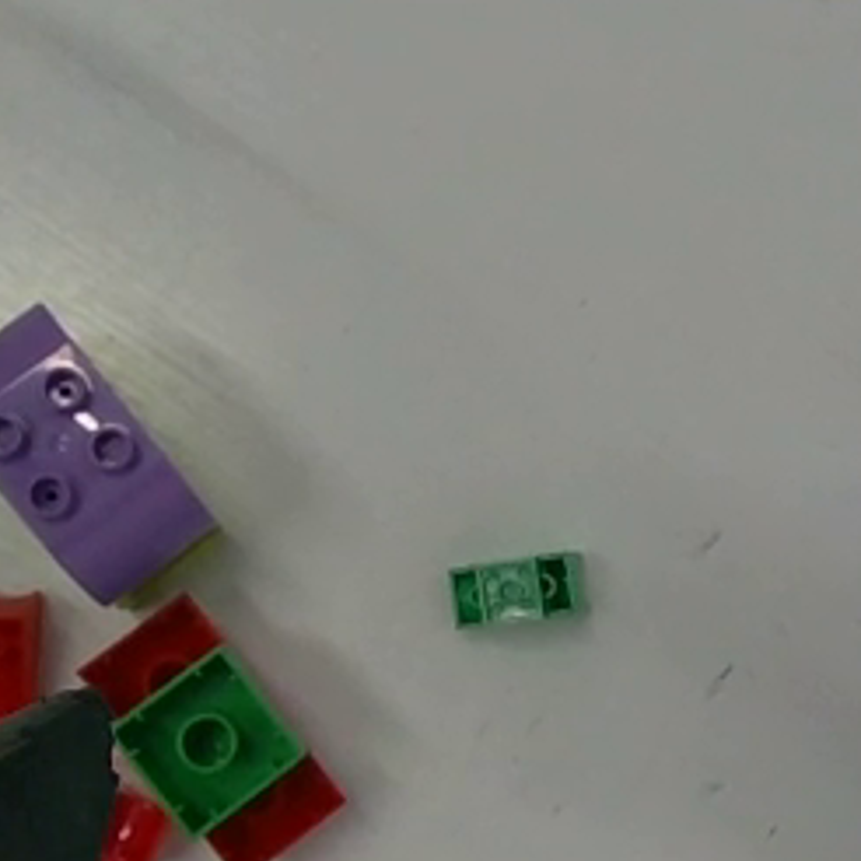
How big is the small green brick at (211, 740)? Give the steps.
True size ≈ 3.2 cm
Opposite edges: (152, 787), (265, 698)
Size in pixels = √((265 - 152)² + (787 - 698)²) = 144 px
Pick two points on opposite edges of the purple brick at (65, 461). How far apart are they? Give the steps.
True size ≈ 3.1 cm
Opposite edges: (11, 505), (128, 411)
Size in pixels = √((128 - 11)² + (505 - 411)²) = 150 px
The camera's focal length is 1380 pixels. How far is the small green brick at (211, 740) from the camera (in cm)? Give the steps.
Depth = focal length × true size / size in pixels = 1380 × 3.2 / 144 = 30.7 cm
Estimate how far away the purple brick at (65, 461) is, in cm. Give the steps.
Depth = focal length × true size / size in pixels = 1380 × 3.1 / 150 = 28.5 cm
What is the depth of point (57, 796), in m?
0.134
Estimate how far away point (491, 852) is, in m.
0.357
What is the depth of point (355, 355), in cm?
35.9
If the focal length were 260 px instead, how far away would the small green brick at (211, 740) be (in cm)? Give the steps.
Depth = focal length × true size / size in pixels = 260 × 3.2 / 144 = 5.8 cm
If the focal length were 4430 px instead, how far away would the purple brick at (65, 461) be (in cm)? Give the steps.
Depth = focal length × true size / size in pixels = 4430 × 3.1 / 150 = 91.6 cm
